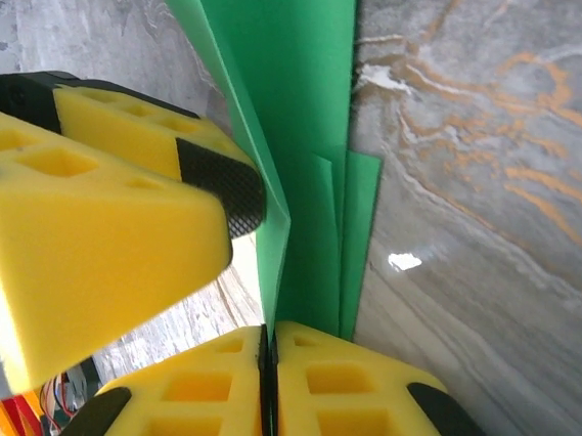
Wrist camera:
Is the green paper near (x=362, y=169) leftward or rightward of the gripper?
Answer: right
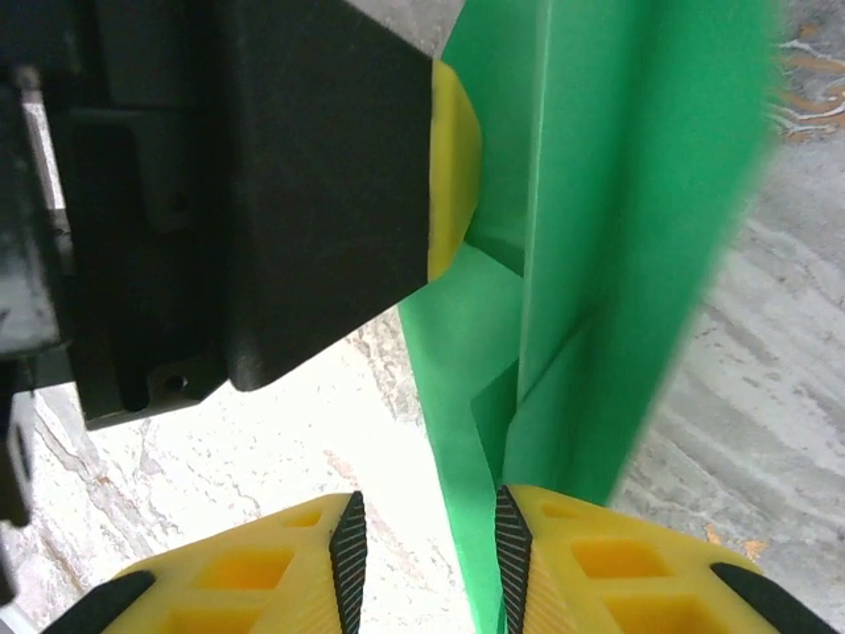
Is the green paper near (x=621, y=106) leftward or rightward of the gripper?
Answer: right
